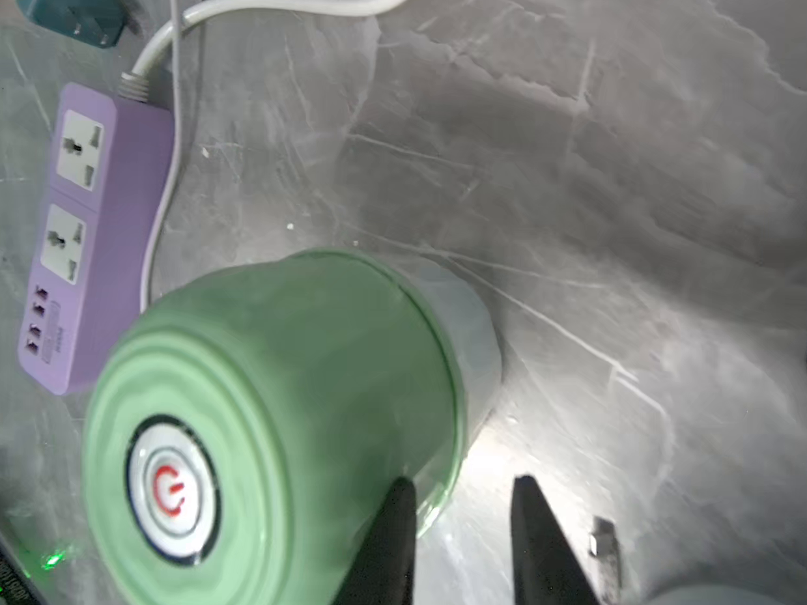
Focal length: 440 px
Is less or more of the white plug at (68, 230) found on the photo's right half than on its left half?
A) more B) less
B)
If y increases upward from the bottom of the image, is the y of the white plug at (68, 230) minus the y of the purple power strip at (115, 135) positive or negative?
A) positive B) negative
B)
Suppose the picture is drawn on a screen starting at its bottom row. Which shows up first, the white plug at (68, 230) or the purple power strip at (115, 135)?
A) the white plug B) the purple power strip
A)
